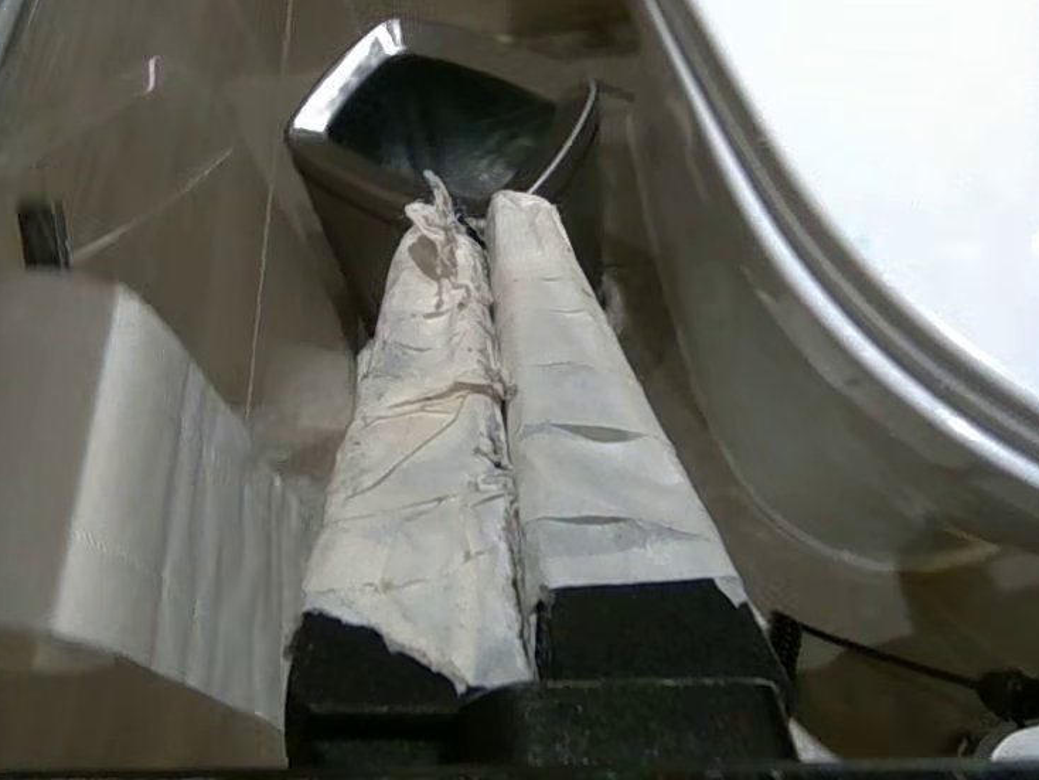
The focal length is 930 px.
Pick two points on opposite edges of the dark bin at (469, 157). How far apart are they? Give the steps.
Real size ≈ 22.8 cm
Endpoints: (308, 187), (596, 134)
Size in the image = sqrt((596 - 308)^2 + (187 - 134)^2) = 293 px
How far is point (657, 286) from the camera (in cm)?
97.0
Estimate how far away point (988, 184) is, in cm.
41.2
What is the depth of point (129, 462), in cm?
26.6
